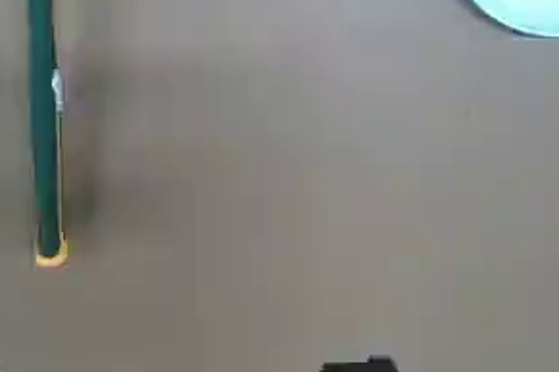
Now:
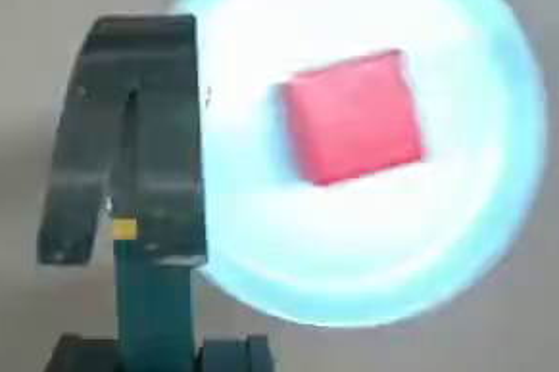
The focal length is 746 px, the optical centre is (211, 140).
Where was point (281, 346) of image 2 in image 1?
[497, 50]
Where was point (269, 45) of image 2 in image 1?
out of view
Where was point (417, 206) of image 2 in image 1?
out of view
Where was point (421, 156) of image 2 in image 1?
out of view
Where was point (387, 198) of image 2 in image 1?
out of view
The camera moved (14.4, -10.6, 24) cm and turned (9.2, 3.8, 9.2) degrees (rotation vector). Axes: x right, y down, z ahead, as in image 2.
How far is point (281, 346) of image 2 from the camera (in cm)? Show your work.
In image 1: (497, 50)
Lens distortion: small
With the camera's turn undone = (497, 50) rotated by (-9.2, -3.8, -9.2) degrees = (431, 131)
Disparity in y = 131 - 346 = -215 px
Pixels from centre = 131 - 140 = -9 px
Depth = (focal length * move down - pixels from centre * move ahead) / disparity = (746 * (-10.6) - (-9) * 24) / (-215) = (-7907.6 - (-216)) / (-215) = -7691.6 / (-215) = 35.8 cm
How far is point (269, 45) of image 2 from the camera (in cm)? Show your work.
In image 1: out of view, so can't triangulate
Estimated depth ≈ 35.2 cm
